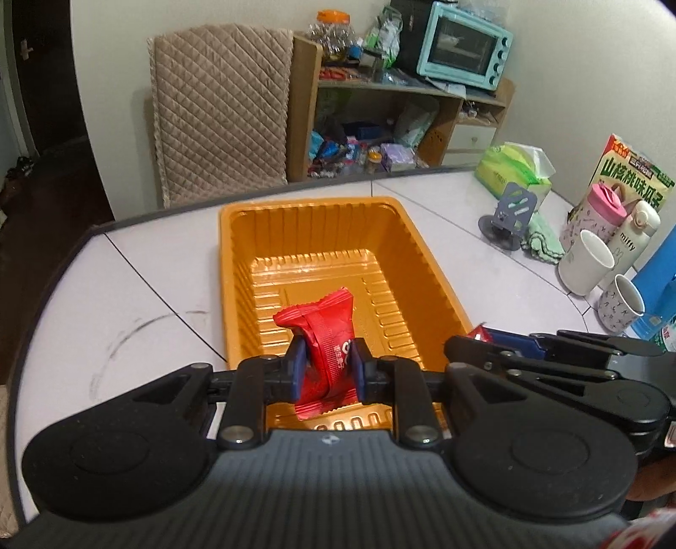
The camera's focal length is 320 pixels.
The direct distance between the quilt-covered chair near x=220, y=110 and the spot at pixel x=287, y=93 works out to 21.5 cm.
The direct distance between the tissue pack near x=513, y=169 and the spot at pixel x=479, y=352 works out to 49.4 cm.
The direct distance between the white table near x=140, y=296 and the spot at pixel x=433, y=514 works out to 36.3 cm.
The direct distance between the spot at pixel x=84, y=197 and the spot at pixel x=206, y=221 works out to 178.2 cm.
